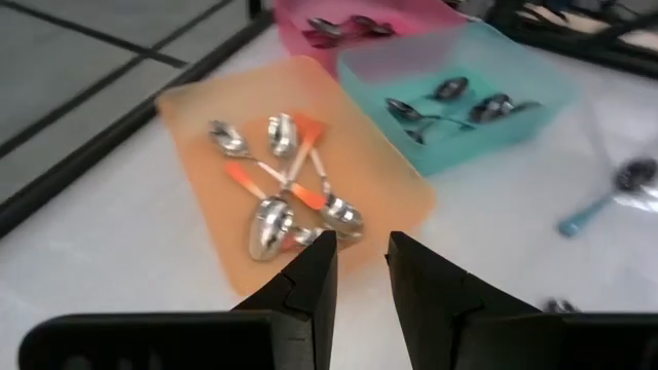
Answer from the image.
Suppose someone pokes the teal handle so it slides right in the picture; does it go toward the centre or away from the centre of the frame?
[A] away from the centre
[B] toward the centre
A
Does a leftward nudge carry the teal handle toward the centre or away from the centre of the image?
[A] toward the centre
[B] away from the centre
A
